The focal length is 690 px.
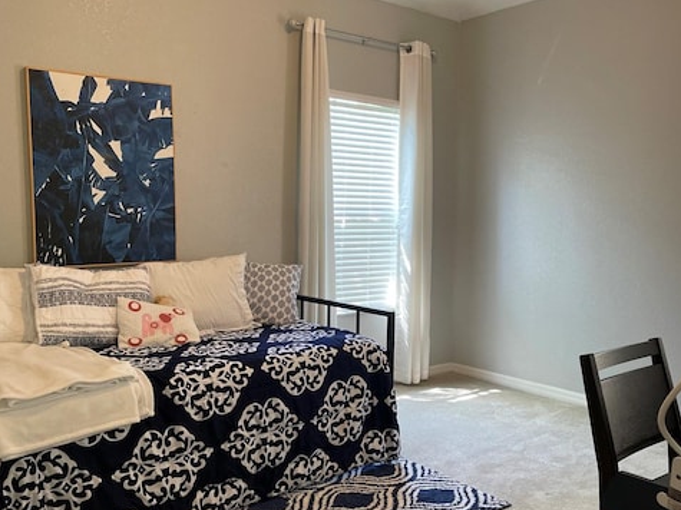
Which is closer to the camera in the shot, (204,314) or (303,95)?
(204,314)

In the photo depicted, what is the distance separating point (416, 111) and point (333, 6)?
790 mm

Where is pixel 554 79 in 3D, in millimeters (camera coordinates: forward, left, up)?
(4070, -1259, 1034)

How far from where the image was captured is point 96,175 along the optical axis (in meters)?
3.23

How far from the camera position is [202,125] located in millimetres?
3561

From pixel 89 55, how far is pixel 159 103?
37 centimetres

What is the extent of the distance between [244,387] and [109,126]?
145cm

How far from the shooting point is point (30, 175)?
3070 mm

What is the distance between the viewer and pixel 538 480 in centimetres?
291

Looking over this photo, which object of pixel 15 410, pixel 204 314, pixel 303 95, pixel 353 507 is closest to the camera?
pixel 15 410

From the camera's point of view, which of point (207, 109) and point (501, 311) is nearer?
point (207, 109)

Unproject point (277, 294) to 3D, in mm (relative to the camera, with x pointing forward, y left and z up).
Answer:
(3420, 309, -195)

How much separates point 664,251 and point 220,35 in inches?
101

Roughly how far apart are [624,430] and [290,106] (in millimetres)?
2753

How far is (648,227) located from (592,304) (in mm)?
553

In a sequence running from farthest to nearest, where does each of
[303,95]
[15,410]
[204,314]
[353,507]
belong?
[303,95] → [204,314] → [353,507] → [15,410]

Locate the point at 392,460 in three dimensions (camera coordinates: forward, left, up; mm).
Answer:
(3079, -232, -922)

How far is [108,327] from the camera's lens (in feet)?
9.40

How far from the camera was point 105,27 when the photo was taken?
3242 millimetres

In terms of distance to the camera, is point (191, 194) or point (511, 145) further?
point (511, 145)

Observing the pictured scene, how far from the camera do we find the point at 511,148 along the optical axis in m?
4.34

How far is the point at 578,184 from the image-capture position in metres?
3.98

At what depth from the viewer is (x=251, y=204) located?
12.3ft
